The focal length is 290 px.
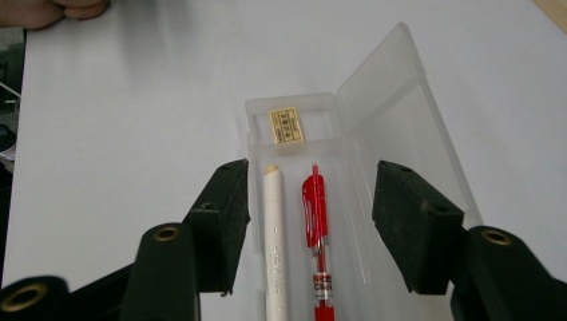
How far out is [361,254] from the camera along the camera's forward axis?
0.197 m

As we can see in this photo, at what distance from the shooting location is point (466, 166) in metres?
0.224

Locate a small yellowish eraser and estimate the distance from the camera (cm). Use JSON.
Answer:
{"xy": [285, 125], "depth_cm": 22.4}

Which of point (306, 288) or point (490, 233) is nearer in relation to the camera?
point (490, 233)

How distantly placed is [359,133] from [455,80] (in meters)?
0.116

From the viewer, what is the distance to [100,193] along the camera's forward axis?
21.8cm

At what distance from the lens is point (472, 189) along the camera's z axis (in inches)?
8.51

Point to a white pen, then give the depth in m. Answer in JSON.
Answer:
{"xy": [274, 234], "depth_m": 0.198}

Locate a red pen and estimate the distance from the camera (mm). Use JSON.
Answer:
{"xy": [320, 226], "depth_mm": 194}

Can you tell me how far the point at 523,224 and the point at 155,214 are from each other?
0.864ft

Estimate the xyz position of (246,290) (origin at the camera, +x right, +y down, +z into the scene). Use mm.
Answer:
(-24, 85, 188)

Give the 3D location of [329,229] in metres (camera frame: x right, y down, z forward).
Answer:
(0.033, 0.049, 0.205)

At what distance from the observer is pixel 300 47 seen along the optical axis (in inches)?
10.94

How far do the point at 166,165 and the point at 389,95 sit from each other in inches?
6.67

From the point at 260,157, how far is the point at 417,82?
0.123m

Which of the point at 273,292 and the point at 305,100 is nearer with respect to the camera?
the point at 273,292

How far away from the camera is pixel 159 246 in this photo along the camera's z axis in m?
0.064

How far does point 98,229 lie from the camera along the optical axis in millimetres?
206

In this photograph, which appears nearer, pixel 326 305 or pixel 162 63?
pixel 326 305

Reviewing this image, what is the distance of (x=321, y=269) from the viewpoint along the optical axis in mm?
184
